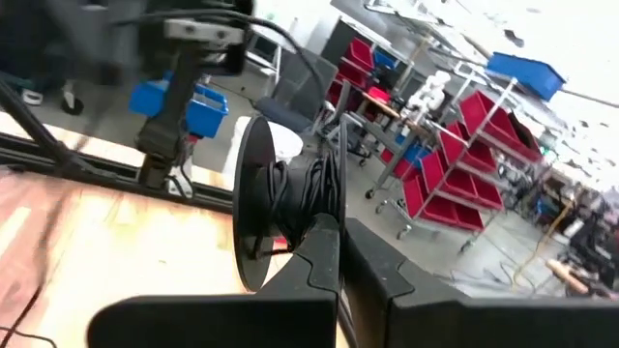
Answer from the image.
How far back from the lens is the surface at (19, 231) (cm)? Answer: 44 centimeters
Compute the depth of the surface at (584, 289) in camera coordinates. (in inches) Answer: 68 inches
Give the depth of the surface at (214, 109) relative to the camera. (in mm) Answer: 1947 millimeters
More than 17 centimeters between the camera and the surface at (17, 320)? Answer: Yes
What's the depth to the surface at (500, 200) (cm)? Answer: 347 centimeters
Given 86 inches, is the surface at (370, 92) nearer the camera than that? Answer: No
